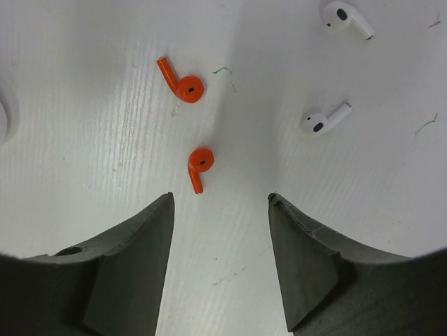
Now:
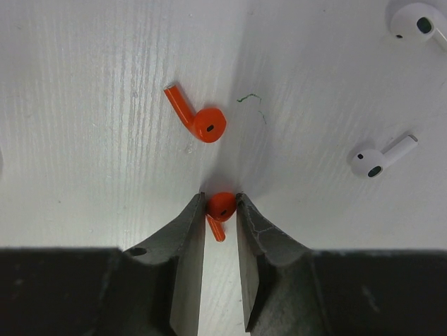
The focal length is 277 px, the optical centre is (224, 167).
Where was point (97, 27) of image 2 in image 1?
[108, 12]
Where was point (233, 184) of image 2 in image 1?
[210, 140]
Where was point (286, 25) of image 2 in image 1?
[248, 15]
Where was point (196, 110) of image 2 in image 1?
[180, 77]
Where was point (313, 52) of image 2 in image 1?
[269, 36]
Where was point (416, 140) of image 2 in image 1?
[350, 106]
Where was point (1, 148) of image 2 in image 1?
[19, 108]
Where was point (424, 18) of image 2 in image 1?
[341, 9]
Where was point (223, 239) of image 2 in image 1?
[201, 192]
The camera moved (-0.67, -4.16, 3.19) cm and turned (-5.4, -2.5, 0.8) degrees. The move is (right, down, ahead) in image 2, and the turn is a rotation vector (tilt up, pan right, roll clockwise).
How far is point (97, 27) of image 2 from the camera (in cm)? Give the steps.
Match in image 1: (108, 12)
Lens distortion: small
Corrected for the turn = (108, 12) rotated by (5.4, 2.5, -0.8) degrees = (113, -19)
Disparity in y = -19 - 27 = -46 px
Pixels from centre = -19 - 167 = -186 px
Depth = (focal length * move down - pixels from centre * move ahead) / disparity = (277 * (-4.16) - (-186) * 3.19) / (-46) = (-1152.32 - (-593.34)) / (-46) = -558.98 / (-46) = 12.2 cm
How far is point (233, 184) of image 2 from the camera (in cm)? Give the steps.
Match in image 1: (210, 140)
Lens distortion: small
Corrected for the turn = (210, 140) rotated by (5.4, 2.5, -0.8) degrees = (221, 113)
Disparity in y = 113 - 184 = -71 px
Pixels from centre = 113 - 167 = -54 px
Depth = (focal length * move down - pixels from centre * move ahead) / disparity = (277 * (-4.16) - (-54) * 3.19) / (-71) = (-1152.32 - (-172.26)) / (-71) = -980.06 / (-71) = 13.8 cm
